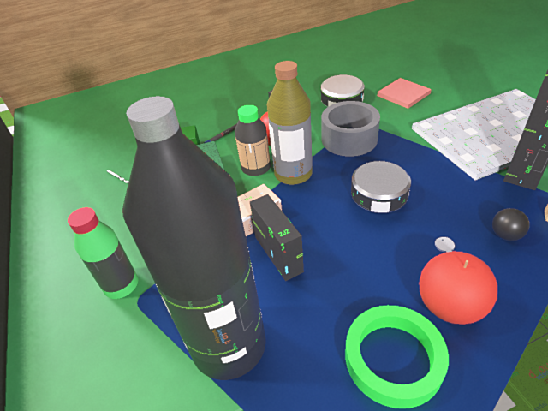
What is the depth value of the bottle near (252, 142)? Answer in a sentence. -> The camera is separated from the bottle near (252, 142) by 65.1 cm.
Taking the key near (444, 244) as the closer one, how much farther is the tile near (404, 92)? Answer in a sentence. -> From the viewpoint, the tile near (404, 92) is farther than the key near (444, 244) by approximately 27.3 cm.
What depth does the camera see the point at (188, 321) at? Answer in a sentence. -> The z-distance from the camera to the point at (188, 321) is 37.0 cm.
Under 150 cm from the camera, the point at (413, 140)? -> Yes.
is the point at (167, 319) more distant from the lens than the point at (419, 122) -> No.
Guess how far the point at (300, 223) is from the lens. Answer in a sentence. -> Measured from the camera, the point at (300, 223) is 60.9 cm away.
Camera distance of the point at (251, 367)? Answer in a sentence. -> The camera is separated from the point at (251, 367) by 45.6 cm.
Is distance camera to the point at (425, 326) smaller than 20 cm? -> No.
